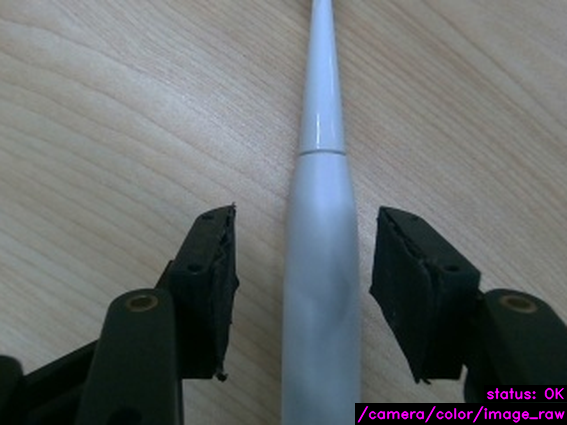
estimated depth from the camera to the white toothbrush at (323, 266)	0.095 m
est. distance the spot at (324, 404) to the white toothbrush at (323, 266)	0.034 m
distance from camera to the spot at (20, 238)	0.135 m
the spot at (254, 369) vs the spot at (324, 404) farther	The spot at (254, 369)
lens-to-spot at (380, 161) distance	0.141 m
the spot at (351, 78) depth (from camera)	0.143 m
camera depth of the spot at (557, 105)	0.144 m
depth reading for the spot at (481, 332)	0.067 m
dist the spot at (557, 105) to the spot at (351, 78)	0.077 m
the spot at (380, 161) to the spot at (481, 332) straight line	0.084 m
